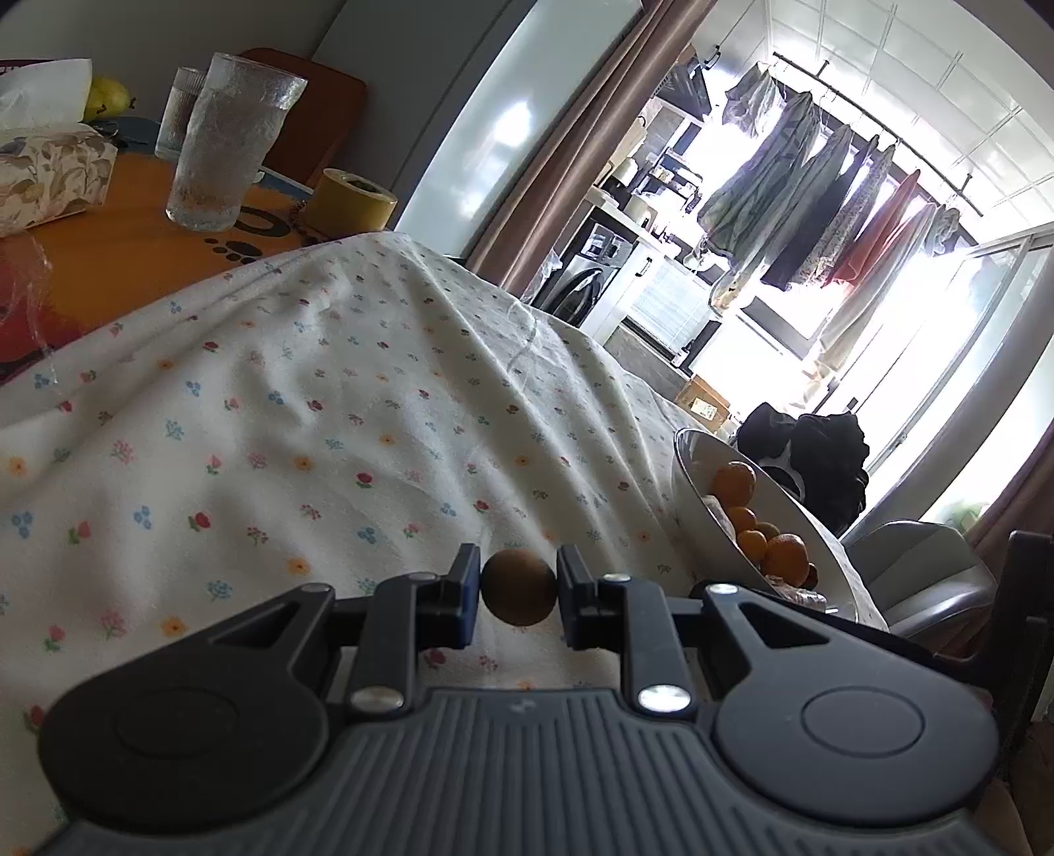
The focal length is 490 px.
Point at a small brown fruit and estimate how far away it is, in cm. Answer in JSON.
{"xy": [518, 587], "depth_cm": 13.1}
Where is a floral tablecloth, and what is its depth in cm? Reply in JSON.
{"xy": [277, 421], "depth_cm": 18.0}
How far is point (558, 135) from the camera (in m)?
1.016
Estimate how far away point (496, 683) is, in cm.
14.9
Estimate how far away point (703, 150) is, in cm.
240.9
